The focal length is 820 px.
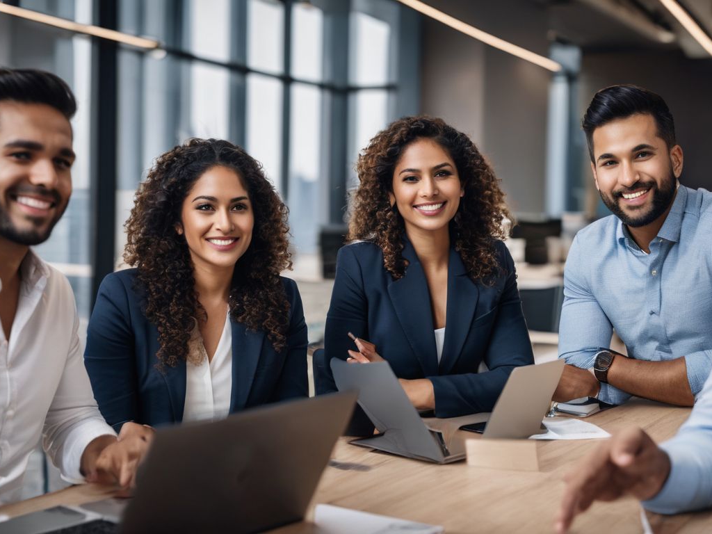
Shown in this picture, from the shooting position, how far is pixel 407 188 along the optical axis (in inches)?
95.4

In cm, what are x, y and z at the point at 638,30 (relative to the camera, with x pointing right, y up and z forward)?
(347, 290, 992)

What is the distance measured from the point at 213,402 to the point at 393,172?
2.95 feet

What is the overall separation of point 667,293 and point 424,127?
0.86 m

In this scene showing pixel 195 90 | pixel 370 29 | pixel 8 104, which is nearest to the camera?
pixel 8 104

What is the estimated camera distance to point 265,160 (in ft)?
28.7

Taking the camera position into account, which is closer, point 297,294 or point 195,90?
point 297,294

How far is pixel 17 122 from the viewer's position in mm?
1500

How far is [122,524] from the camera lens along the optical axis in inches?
39.9

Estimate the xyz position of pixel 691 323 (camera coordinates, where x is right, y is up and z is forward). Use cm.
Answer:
(94, -16, 226)

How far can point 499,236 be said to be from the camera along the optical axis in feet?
8.52

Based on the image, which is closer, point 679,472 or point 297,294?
point 679,472

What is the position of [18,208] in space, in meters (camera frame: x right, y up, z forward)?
(-0.61, 0.11, 1.50)

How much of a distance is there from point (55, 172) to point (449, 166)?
1.26 meters

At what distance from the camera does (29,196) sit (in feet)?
4.92

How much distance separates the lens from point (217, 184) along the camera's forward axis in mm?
2185

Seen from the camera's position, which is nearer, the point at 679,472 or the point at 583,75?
the point at 679,472

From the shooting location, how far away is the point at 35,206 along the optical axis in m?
1.50

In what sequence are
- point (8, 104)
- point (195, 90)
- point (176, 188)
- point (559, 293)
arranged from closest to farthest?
1. point (8, 104)
2. point (176, 188)
3. point (559, 293)
4. point (195, 90)

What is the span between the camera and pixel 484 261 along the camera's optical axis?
238 cm

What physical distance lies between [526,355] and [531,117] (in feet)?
28.6

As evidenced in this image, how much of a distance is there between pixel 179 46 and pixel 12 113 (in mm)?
6306

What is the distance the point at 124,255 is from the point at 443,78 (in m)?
8.28
